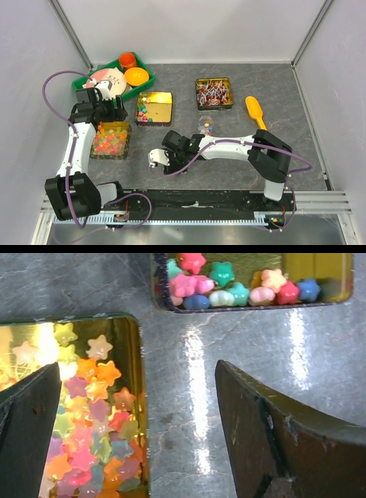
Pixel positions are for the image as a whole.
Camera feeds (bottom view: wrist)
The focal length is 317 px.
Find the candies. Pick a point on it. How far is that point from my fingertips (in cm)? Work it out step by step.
Where the fingertips would meet: pixel (138, 369), depth ≈ 14.9 cm
Candies: pixel (222, 284), depth ≈ 29.5 cm
Ahead = object depth − fingertip depth = 29.5 − 14.9 = 14.6 cm
Right of the fingertips ≈ 7.7 cm
Down from the fingertips ≈ -6.1 cm
Total distance = √(ahead² + right² + down²) = √(14.6² + 7.7² + (-6.1)²) = 17.6 cm
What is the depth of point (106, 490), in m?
0.287
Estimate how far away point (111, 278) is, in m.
0.292
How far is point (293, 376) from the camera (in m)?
0.331
